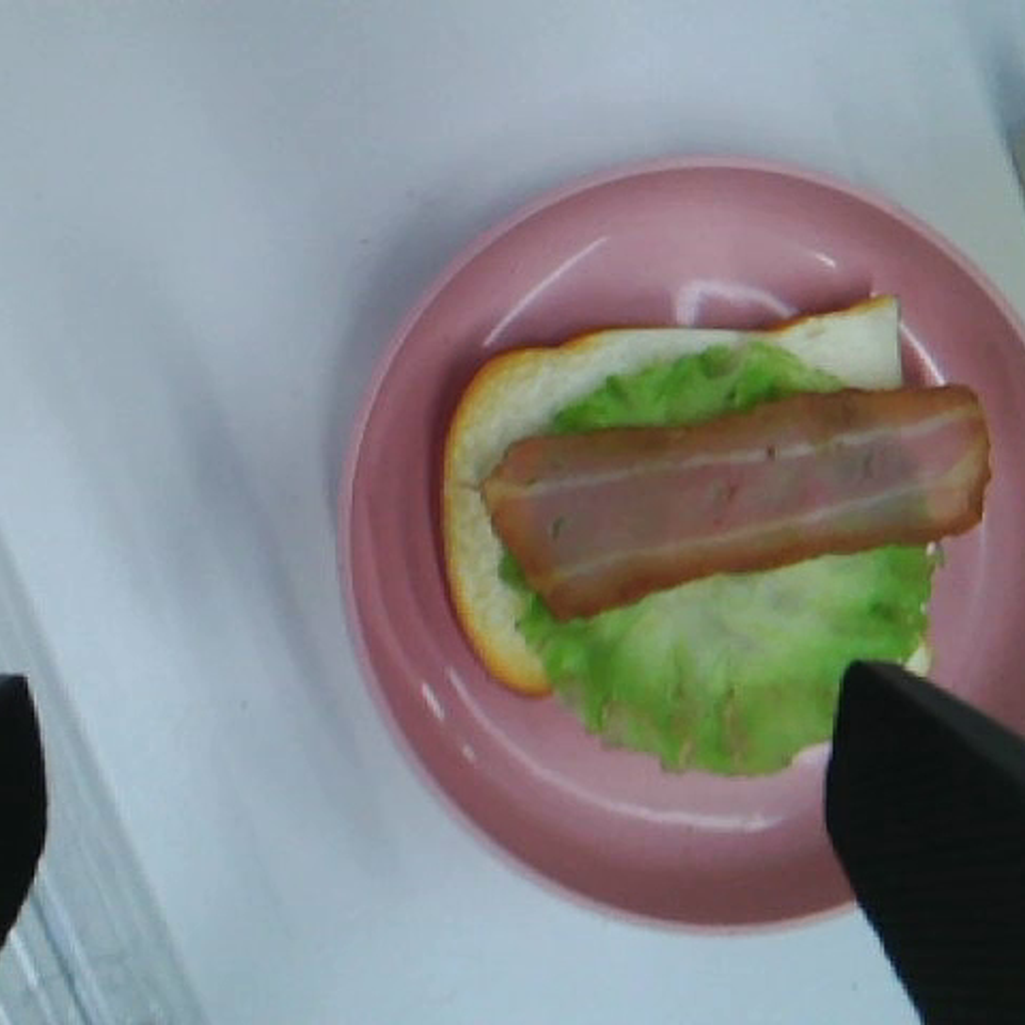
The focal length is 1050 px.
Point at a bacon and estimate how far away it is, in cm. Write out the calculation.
Location: (613, 517)
Edge pixels: (500, 535), (987, 459)
Apparent span = sqrt((987 - 500)**2 + (535 - 459)**2) = 493 px
Real span ~ 13.2 cm
Distance from the camera = focal length * real span / apparent span = 1050 * 13.2 / 493 = 28.1 cm
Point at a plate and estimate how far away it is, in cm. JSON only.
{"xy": [712, 244], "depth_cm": 30.1}
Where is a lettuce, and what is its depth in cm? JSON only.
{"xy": [712, 673], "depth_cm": 28.0}
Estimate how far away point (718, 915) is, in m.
0.28
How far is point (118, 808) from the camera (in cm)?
28.6
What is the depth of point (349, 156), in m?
0.29
